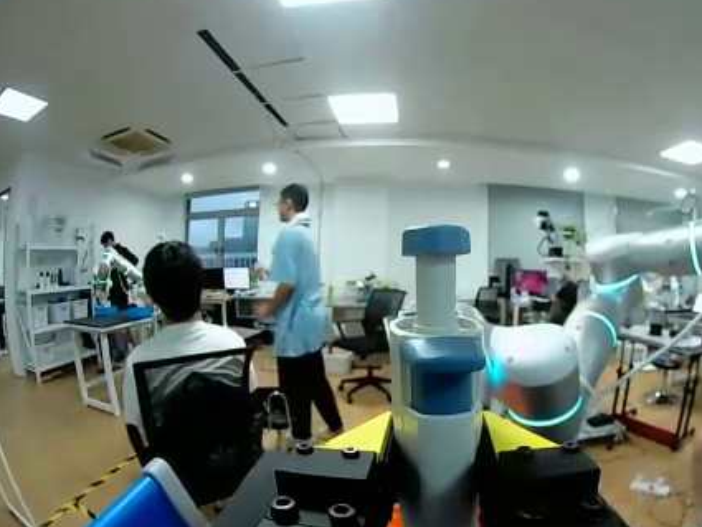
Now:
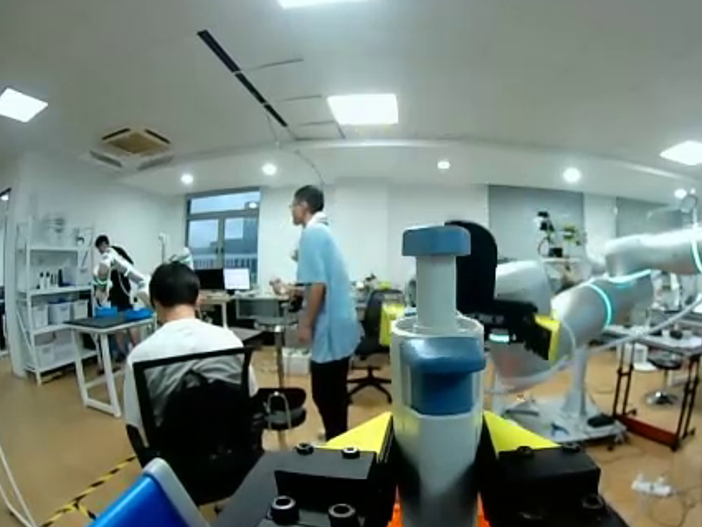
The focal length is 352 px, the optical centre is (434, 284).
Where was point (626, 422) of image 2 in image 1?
[626, 421]
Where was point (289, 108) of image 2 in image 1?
[290, 107]
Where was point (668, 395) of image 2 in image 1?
[667, 395]
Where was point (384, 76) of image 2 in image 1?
[383, 76]
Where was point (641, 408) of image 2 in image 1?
[641, 408]
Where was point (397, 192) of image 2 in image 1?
[397, 191]
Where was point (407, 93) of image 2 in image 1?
[407, 92]
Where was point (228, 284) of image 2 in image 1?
[228, 284]
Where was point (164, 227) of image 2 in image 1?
[164, 226]
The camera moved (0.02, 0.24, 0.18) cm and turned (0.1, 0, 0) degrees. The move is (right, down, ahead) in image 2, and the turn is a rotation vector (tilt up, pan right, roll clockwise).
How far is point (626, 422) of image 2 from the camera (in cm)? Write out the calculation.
Same point in image 1: (626, 421)
Lens distortion: too large to triangulate
Depth ≈ 221.6 cm
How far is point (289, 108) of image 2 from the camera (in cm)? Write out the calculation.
Same point in image 1: (290, 107)
Lens distortion: too large to triangulate
Depth ≈ 274.3 cm
